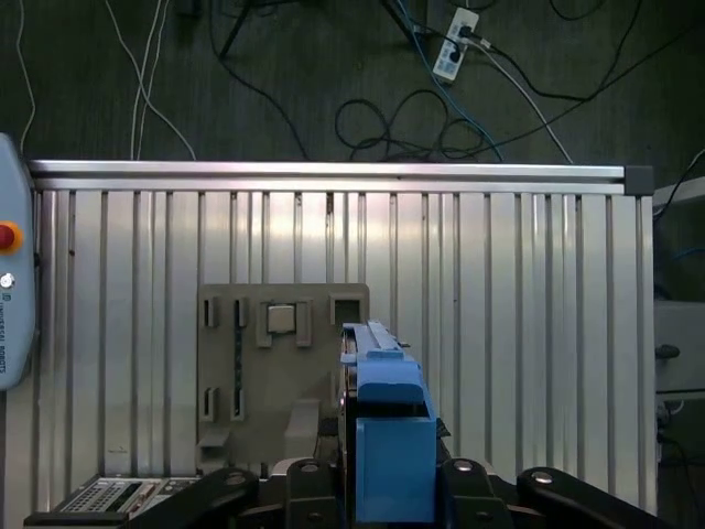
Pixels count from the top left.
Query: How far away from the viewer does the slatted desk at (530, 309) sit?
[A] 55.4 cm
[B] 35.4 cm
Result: [A]
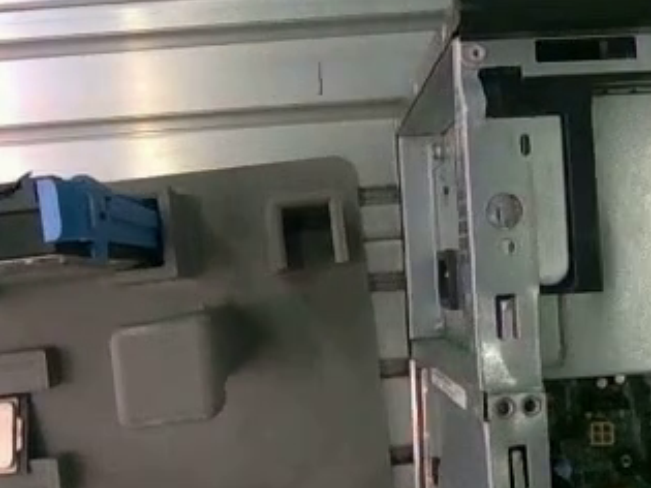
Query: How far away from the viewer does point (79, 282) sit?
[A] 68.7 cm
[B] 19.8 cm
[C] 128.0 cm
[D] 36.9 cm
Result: [D]
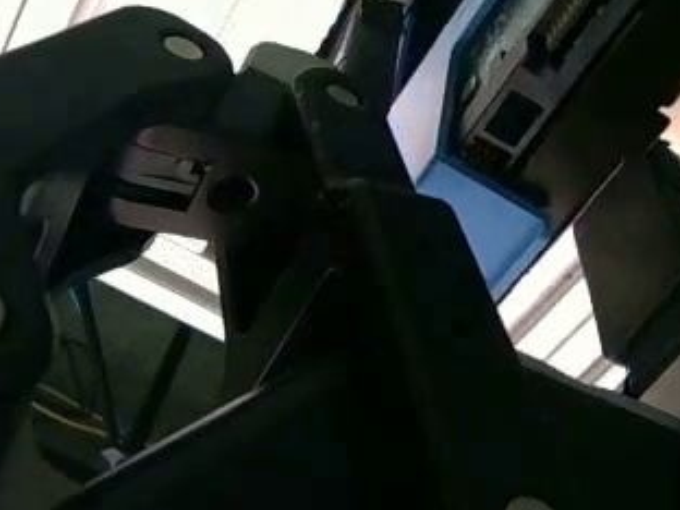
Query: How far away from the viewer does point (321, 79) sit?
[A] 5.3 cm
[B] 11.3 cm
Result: [B]
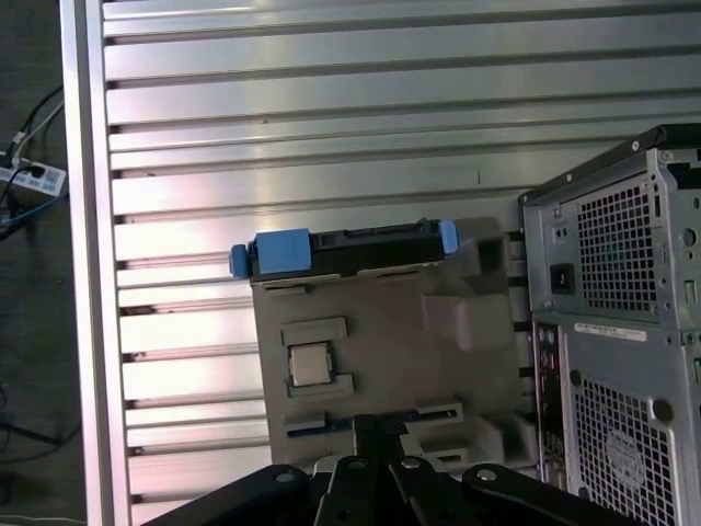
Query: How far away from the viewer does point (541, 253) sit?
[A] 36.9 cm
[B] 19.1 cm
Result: [A]
